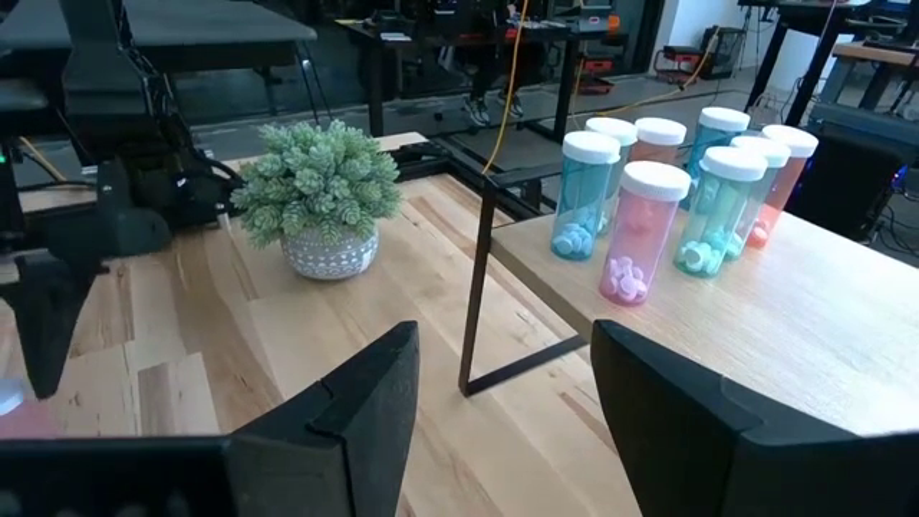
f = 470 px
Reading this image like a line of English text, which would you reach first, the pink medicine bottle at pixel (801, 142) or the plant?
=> the plant
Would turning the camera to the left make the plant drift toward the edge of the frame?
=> no
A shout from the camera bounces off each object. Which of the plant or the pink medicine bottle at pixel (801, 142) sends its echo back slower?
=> the plant
